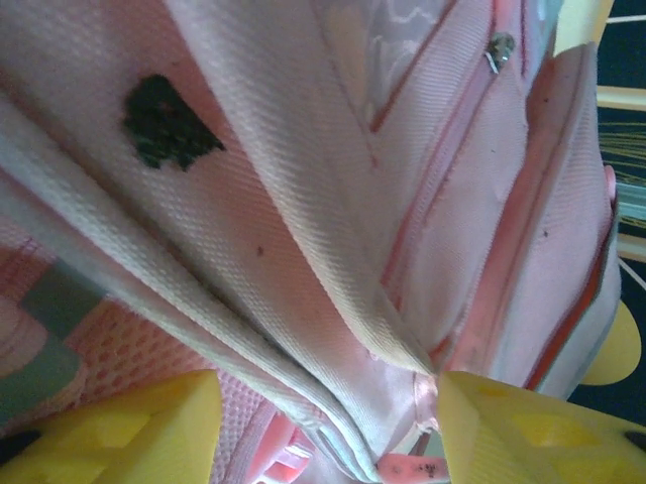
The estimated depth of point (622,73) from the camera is 48.9 cm.
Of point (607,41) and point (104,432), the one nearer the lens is point (104,432).
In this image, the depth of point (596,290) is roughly 21.5 cm.
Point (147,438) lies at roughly 6.2 cm from the camera.
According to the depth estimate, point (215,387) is 8.1 cm from the camera.
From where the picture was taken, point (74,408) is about 7.0 cm away.
